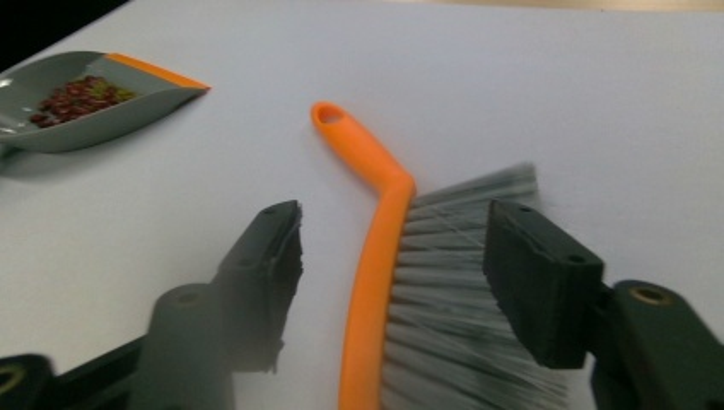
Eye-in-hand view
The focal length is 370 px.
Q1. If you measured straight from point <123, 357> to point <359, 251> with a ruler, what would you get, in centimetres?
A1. 13.0 cm.

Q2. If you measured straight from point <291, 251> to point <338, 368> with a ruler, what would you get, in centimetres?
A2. 8.6 cm.

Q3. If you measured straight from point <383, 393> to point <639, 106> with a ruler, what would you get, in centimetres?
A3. 22.0 cm.

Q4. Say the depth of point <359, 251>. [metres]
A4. 0.184 m.

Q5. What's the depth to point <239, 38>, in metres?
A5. 0.383 m.

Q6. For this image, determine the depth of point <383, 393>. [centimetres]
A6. 12.8 cm.

